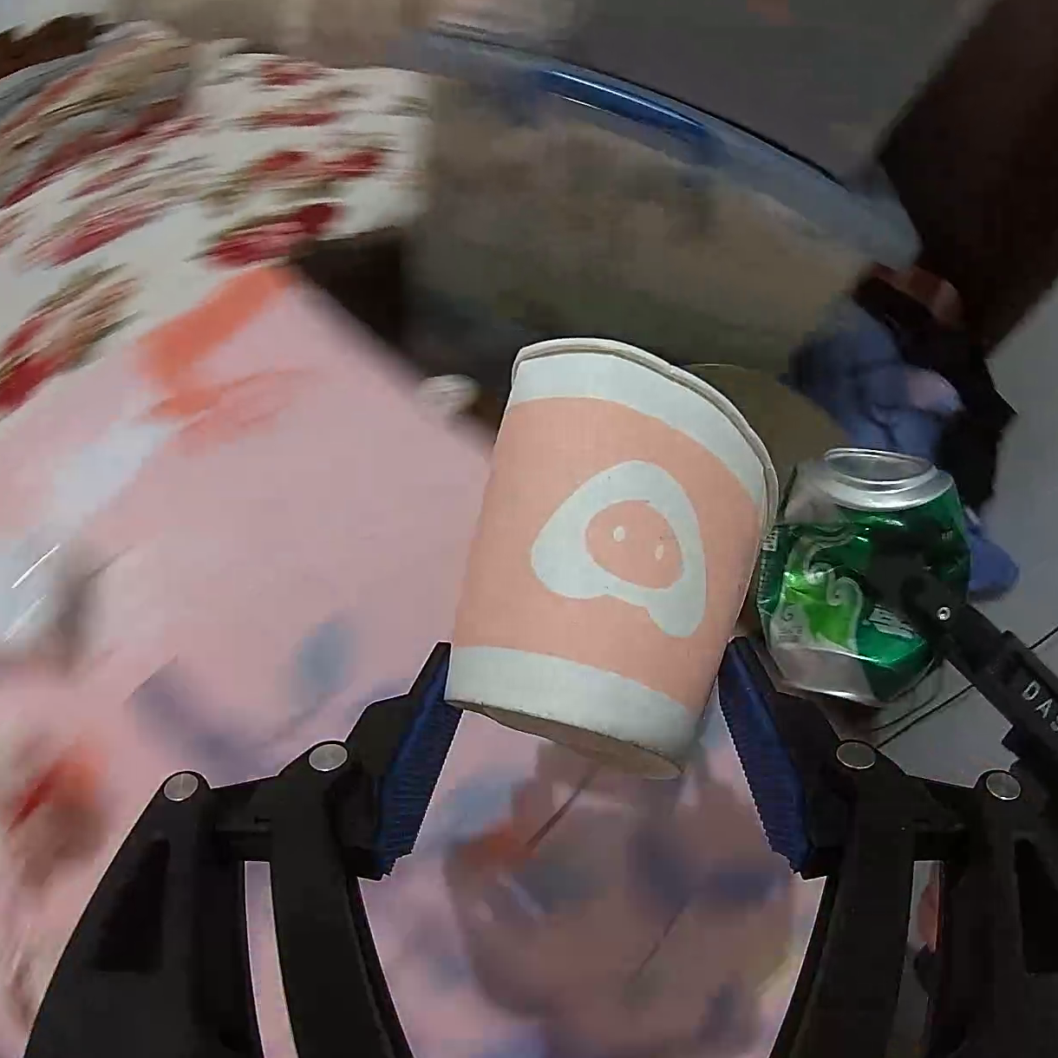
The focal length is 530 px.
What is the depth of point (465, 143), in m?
0.36
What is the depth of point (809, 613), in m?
0.20
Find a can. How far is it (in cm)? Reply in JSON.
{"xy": [832, 641], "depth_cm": 19.7}
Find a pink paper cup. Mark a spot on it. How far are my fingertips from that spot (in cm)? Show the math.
Where the fingertips would meet: at (593, 663), depth ≈ 13.1 cm
Pink paper cup: at (630, 504), depth ≈ 9.4 cm
Forward = object depth − fingertip depth = 9.4 − 13.1 = -3.7 cm
Right of the fingertips ≈ 0.7 cm
Down from the fingertips ≈ -3.8 cm
Total distance = √(forward² + right² + down²) = √((-3.7)² + 0.7² + (-3.8)²) = 5.3 cm
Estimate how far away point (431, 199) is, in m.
0.42
